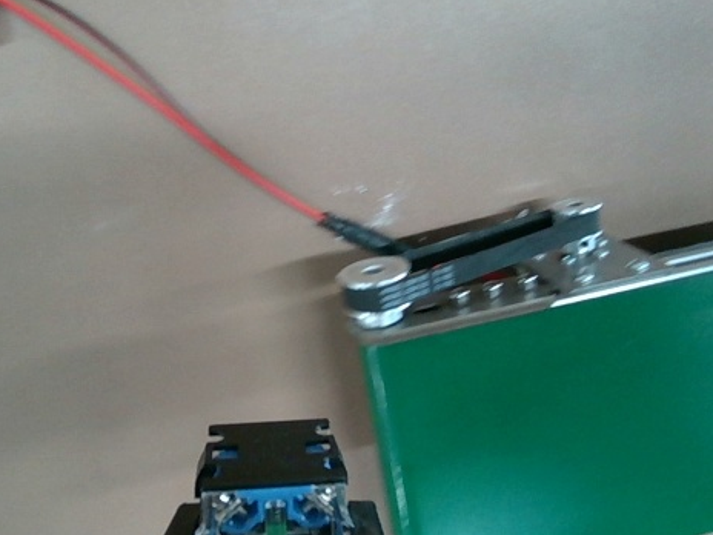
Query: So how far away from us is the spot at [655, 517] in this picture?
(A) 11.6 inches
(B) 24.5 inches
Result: (A)
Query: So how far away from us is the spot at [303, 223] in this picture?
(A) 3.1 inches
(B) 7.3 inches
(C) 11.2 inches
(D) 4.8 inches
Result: (C)
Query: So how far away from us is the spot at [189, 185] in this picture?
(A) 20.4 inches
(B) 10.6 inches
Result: (B)
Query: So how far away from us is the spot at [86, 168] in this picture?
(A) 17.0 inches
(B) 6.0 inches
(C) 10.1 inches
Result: (C)
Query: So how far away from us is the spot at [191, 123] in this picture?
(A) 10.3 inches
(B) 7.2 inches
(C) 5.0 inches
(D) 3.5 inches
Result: (A)
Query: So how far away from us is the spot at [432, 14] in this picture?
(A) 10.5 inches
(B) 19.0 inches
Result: (A)
